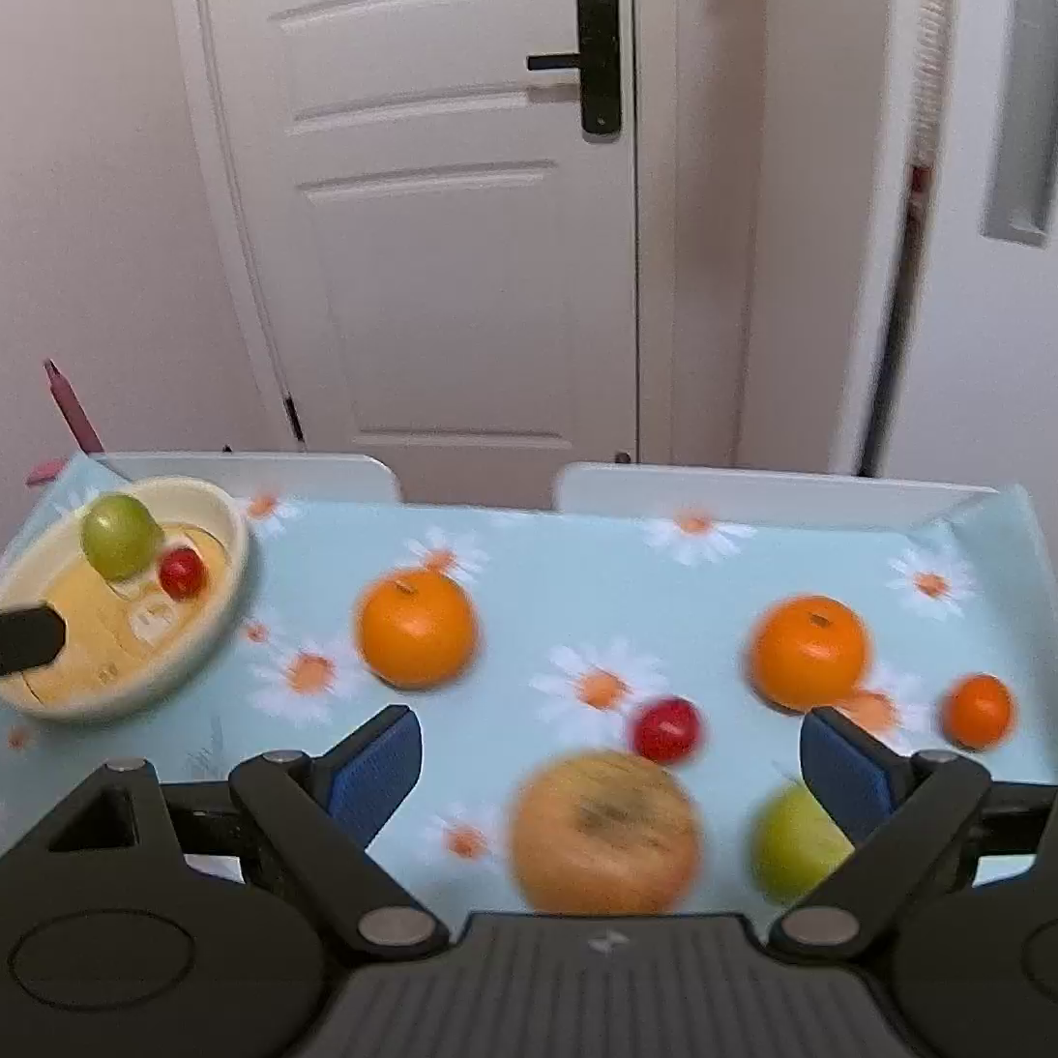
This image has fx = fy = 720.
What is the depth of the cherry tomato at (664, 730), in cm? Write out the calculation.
Real size ~ 3.0 cm
Edges: (632, 730), (701, 730)
Size in the image = 701 - 632 = 69 px
Distance = focal length * real size / size in the image = 720 * 3.0 / 69 = 31.3 cm
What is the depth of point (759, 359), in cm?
102.5
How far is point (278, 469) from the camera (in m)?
0.443
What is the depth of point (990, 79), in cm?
29.3
